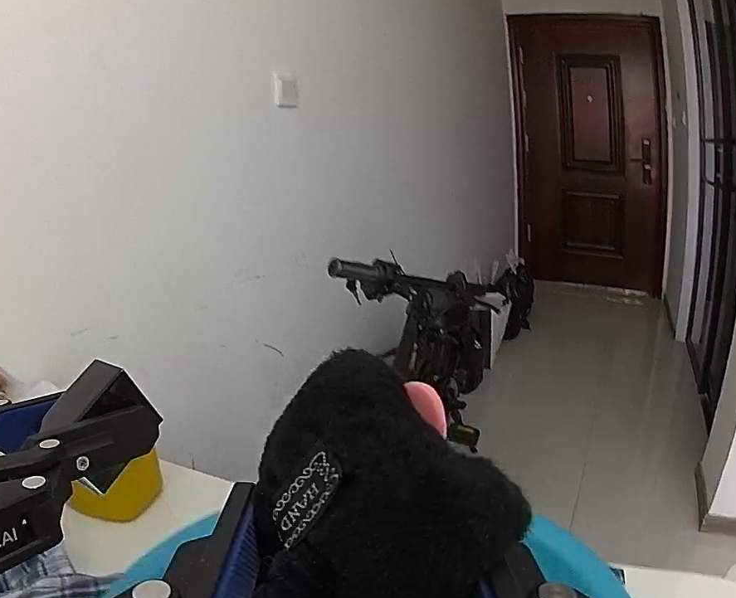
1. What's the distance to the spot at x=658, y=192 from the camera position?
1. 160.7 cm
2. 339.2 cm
2. 339.2 cm
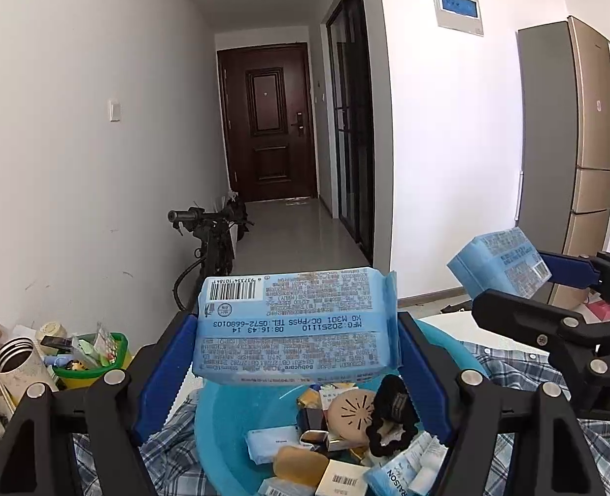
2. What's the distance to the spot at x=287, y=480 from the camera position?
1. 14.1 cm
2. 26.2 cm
2. 26.2 cm
